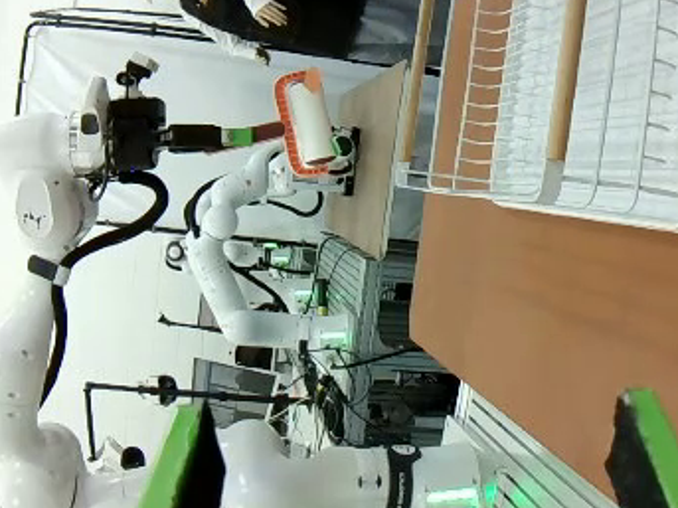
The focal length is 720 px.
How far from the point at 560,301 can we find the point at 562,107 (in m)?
0.236

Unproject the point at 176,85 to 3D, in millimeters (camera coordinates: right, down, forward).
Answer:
(-792, -799, 3333)

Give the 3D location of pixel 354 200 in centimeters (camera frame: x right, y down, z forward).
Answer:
(5.2, -18.2, 244.8)

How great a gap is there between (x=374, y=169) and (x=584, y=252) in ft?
5.292

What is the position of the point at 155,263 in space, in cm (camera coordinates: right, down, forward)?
(-98.9, 5.5, 376.2)

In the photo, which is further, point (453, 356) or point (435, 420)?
point (435, 420)

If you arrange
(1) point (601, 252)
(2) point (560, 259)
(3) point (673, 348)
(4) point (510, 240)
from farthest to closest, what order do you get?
(4) point (510, 240), (2) point (560, 259), (1) point (601, 252), (3) point (673, 348)

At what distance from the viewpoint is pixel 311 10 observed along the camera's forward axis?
8.397 feet

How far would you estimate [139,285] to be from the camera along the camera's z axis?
377.0cm

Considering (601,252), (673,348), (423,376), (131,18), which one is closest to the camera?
(673,348)

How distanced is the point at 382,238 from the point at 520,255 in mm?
1255

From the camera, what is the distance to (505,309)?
2.826 ft

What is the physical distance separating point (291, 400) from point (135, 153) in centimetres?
183.6

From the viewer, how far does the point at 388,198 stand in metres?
2.083

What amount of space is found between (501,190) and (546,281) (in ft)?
0.591

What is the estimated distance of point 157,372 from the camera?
3.845 m

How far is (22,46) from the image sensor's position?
10.448 ft

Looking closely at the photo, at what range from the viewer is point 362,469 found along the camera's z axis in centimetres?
102.2

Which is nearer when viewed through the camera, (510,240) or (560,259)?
(560,259)

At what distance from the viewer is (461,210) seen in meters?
1.045

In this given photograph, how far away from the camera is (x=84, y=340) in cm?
377.3

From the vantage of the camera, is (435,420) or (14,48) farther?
(14,48)

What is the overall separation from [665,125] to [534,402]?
0.343 metres
